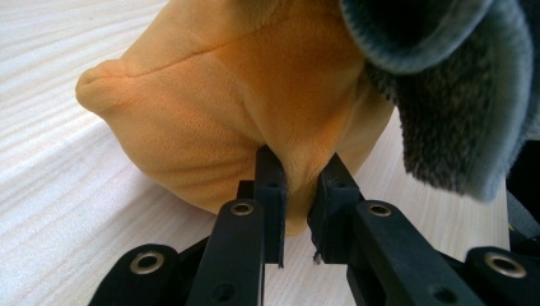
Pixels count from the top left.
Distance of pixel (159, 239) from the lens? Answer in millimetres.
about 143 millimetres
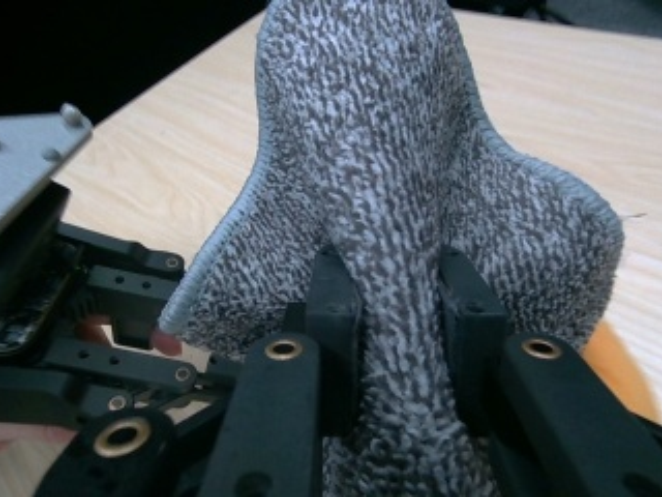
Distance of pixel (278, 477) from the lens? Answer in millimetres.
about 47 millimetres
